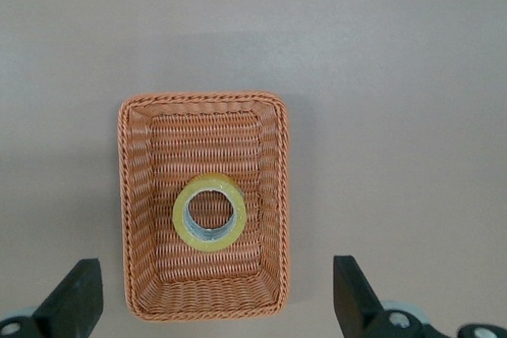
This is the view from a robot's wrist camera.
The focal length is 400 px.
190mm wide hole, the tape pass or not
[a] No [b] Yes
Answer: [b] Yes
Taking depth into account, what's the distance between the basket near (x=204, y=314) and the tape near (x=182, y=216)?
[a] 81mm [b] 150mm
Answer: [b] 150mm
